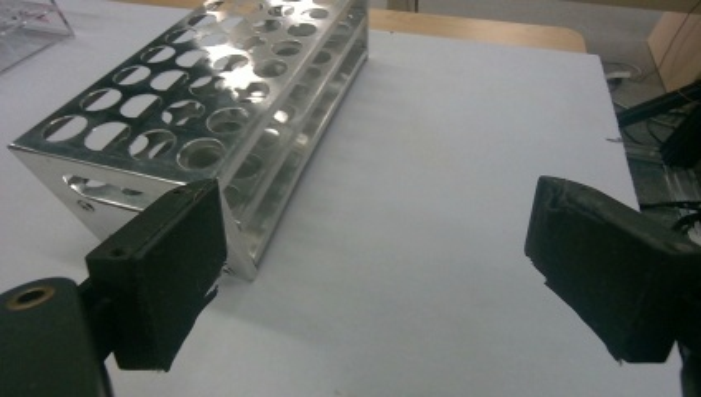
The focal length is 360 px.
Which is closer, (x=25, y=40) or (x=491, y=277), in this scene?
(x=491, y=277)

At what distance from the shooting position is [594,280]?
0.249 ft

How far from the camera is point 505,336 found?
0.559 ft

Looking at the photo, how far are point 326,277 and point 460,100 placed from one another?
0.19 meters

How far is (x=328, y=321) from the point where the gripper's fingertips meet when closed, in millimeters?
86

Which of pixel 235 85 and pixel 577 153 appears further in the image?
pixel 577 153

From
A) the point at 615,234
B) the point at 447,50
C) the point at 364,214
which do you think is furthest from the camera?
the point at 447,50

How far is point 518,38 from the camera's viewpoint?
40.0cm

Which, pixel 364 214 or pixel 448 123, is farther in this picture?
pixel 448 123

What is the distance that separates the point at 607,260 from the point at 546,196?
20 millimetres

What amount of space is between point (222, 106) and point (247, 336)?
0.11m

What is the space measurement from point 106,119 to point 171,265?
0.13 meters

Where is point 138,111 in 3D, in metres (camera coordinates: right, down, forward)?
(-0.101, -0.041, 0.170)

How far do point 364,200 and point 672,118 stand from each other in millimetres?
1481

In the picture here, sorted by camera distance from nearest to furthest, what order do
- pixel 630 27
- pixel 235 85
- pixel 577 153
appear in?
pixel 235 85, pixel 577 153, pixel 630 27

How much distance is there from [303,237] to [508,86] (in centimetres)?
22.5

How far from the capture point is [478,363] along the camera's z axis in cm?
16.3

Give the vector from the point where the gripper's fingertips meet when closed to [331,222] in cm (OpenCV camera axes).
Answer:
(-2.0, 0.8, 10.5)

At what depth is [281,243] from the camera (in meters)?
0.21

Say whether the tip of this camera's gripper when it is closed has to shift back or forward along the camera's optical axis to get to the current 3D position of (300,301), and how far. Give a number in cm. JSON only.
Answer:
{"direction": "forward", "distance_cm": 7.1}

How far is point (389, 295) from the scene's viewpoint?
18.6cm

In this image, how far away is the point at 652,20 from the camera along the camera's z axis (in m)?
1.81

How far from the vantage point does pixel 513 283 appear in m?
0.19

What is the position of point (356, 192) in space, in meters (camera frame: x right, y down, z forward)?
(0.004, -0.004, 0.233)

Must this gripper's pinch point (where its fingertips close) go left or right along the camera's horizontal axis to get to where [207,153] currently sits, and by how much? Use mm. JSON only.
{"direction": "left", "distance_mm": 70}

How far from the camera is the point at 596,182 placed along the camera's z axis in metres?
0.23

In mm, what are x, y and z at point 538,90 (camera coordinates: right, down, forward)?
(160, -92, 304)
